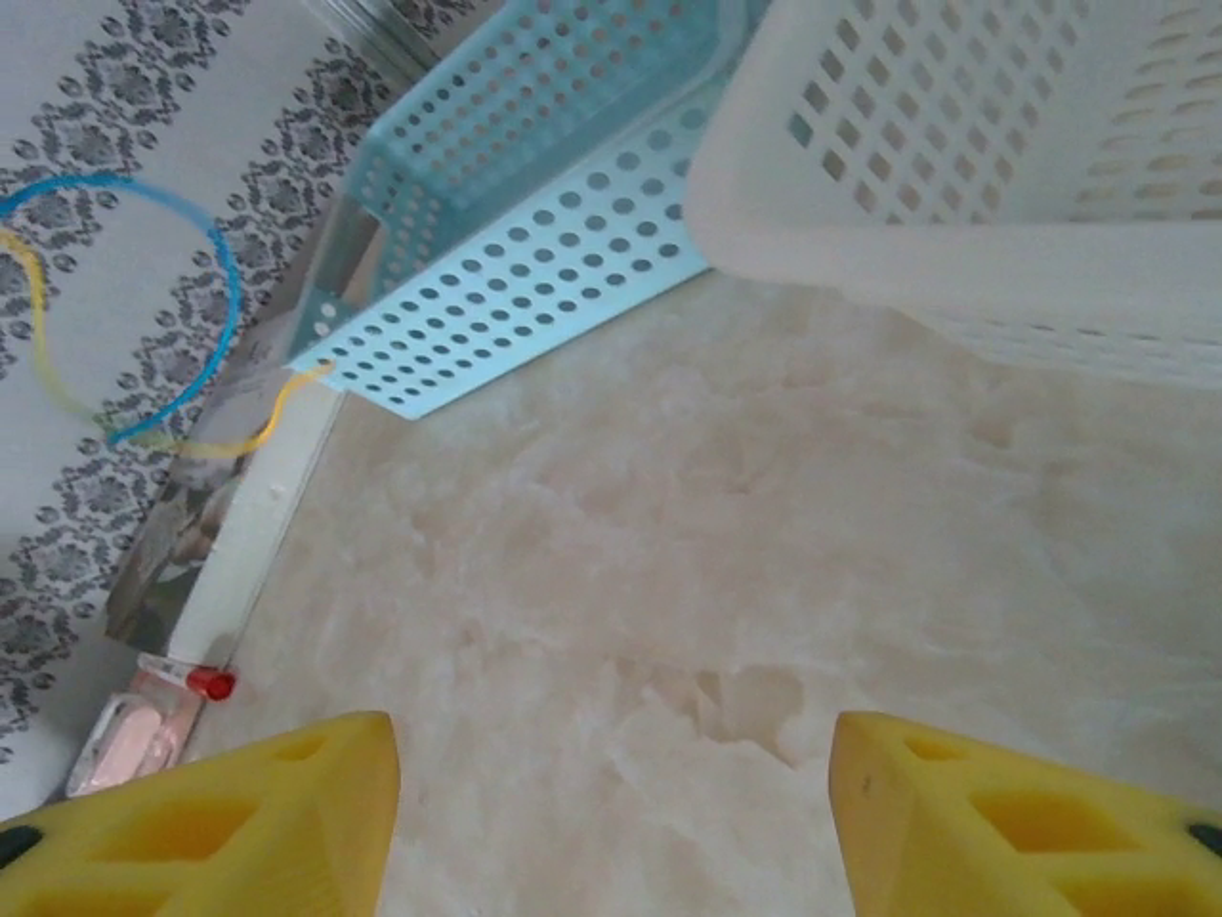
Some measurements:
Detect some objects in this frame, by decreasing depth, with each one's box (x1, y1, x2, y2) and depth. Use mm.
- light blue plastic basket: [292, 0, 760, 418]; 473 mm
- small red object: [185, 667, 237, 701]; 452 mm
- white plastic basket: [685, 0, 1222, 388]; 229 mm

